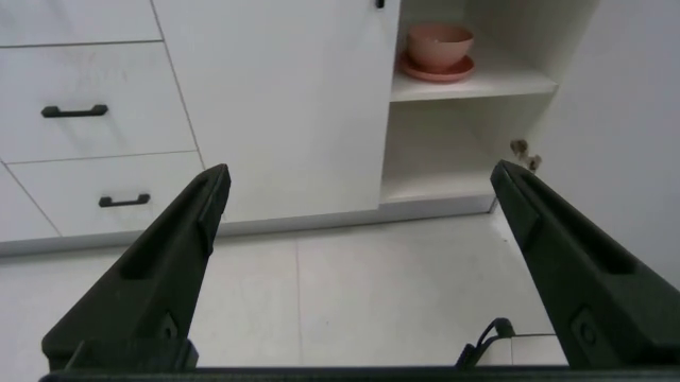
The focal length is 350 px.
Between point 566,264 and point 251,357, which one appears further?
point 251,357

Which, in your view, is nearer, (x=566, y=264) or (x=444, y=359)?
(x=566, y=264)

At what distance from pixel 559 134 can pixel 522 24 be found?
0.938 ft

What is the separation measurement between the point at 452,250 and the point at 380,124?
413 mm

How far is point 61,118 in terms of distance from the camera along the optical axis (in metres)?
0.640

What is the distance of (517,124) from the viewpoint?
0.877 m

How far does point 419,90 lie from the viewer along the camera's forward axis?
2.374 feet

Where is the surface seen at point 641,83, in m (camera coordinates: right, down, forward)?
(0.511, -0.195, 0.585)

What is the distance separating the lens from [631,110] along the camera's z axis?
0.607 m

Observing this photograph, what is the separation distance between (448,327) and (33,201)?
953 millimetres

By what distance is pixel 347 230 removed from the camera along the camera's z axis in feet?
3.155

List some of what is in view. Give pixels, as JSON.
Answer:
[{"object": "thin black cable", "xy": [485, 342]}]

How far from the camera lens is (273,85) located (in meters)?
0.629

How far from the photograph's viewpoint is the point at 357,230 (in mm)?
962

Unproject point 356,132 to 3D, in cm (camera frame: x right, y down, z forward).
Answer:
(3.4, -13.4, 71.0)

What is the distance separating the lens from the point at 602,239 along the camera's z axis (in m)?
0.089

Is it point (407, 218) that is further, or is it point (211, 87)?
point (407, 218)

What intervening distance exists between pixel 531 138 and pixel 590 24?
10.25 inches
